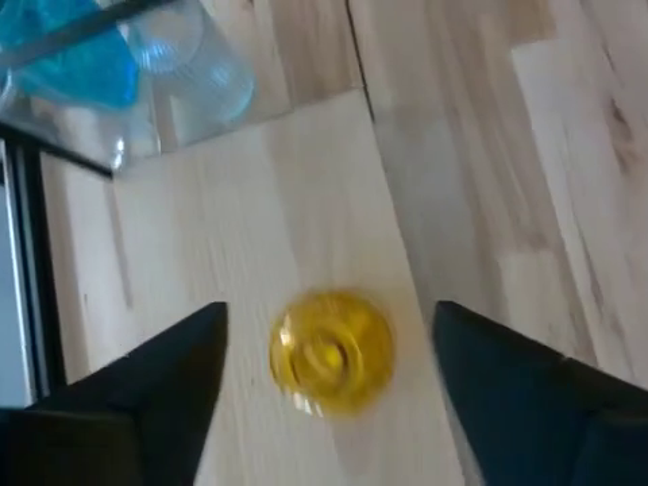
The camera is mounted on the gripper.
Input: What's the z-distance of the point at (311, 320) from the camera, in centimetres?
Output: about 20.8 cm
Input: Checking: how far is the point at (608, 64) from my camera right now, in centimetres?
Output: about 30.7 cm
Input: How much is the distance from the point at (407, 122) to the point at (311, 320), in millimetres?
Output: about 189 mm
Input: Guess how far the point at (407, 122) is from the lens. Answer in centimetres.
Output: about 33.0 cm
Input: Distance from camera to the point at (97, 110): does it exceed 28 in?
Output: no
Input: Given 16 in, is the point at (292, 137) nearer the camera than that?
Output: yes
